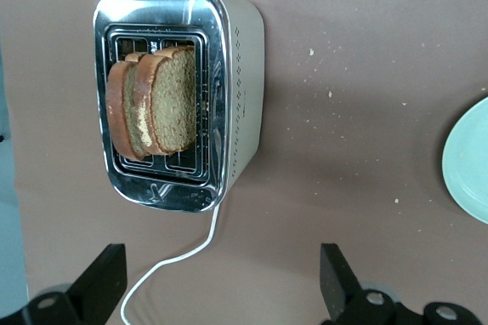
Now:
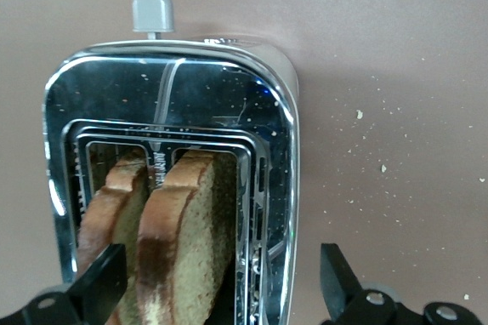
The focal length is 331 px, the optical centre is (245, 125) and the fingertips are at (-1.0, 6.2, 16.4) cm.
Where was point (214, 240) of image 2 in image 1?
[186, 103]
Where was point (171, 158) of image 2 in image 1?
[160, 45]
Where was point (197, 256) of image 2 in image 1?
[171, 101]
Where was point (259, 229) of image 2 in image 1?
[207, 88]
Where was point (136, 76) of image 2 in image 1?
out of view
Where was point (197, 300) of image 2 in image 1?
[171, 129]
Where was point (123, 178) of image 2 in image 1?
[134, 56]
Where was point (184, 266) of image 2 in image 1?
[161, 96]
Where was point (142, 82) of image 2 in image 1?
[145, 0]
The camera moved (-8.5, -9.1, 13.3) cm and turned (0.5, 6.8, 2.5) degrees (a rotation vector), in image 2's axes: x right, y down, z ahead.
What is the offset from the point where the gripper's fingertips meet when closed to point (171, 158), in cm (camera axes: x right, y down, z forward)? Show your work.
Same point in image 1: (160, 45)
Lens distortion: small
Corrected for the turn = (160, 45) rotated by (-0.5, -6.8, -2.5) degrees = (113, 50)
Parallax in y = 50 - 158 = -108 px
Pixels from centre = 50 - 125 = -75 px
Depth = (focal length * move down - pixels from centre * move ahead) / parallax = (331 * (-9.1) - (-75) * 13.3) / (-108) = (-3012.1 - (-997.5)) / (-108) = -2014.6 / (-108) = 18.7 cm
Right of the camera = (x - centre x) * depth / focal length = (171 - 245) * 18.7 / 331 = -4.2 cm
Down from the camera = (y - centre y) * depth / focal length = (158 - 125) * 18.7 / 331 = 1.9 cm
From the fingertips = (right, down, depth) - fingertips = (-4.2, 1.9, 18.7) - (-1.0, 6.2, 16.4) = (-3.2, -4.3, 2.3) cm
Would the fingertips close on that exact spot? no
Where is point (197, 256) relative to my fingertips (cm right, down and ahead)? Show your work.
Same point in image 1: (171, 101)
Lens distortion: small
Corrected for the turn = (171, 101) rotated by (-0.5, -6.8, -2.5) degrees = (128, 107)
Parallax in y = 107 - 256 = -149 px
Pixels from centre = 107 - 125 = -18 px
Depth = (focal length * move down - pixels from centre * move ahead) / parallax = (331 * (-9.1) - (-18) * 13.3) / (-149) = (-3012.1 - (-239.4)) / (-149) = -2772.7 / (-149) = 18.6 cm
Right of the camera = (x - centre x) * depth / focal length = (197 - 245) * 18.6 / 331 = -2.7 cm
Down from the camera = (y - centre y) * depth / focal length = (256 - 125) * 18.6 / 331 = 7.4 cm
From the fingertips = (right, down, depth) - fingertips = (-2.7, 7.4, 18.6) - (-1.0, 6.2, 16.4) = (-1.7, 1.2, 2.2) cm
Would the fingertips close on that exact spot? no
